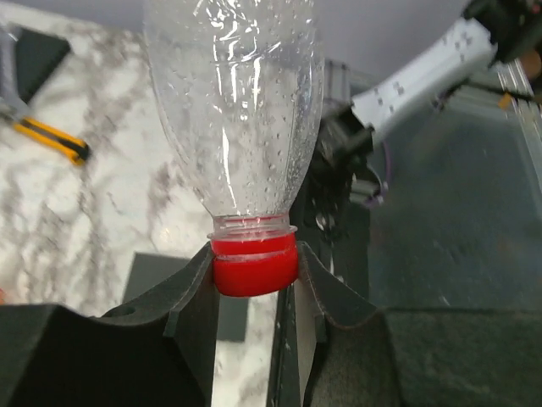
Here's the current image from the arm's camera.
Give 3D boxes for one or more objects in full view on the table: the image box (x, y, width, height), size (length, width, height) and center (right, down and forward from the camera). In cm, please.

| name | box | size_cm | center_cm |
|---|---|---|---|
| yellow utility knife | [13, 117, 78, 48] | [12.7, 3.2, 2.0] | [-33.9, -9.8, 51.6] |

